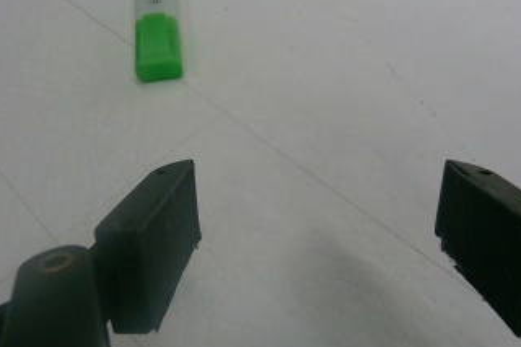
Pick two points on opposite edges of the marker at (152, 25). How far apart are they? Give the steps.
Real size ≈ 2.2 cm
Edge pixels: (135, 25), (176, 25)
Size in the image = 176 - 135 = 41 px
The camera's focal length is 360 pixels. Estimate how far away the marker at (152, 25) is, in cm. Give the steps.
Depth = focal length * real size / size in the image = 360 * 2.2 / 41 = 19.3 cm
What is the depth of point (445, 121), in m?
0.183
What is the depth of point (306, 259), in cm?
14.1
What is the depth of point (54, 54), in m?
0.203
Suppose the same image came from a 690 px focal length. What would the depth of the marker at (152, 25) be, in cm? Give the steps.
Depth = focal length * real size / size in the image = 690 * 2.2 / 41 = 37.0 cm
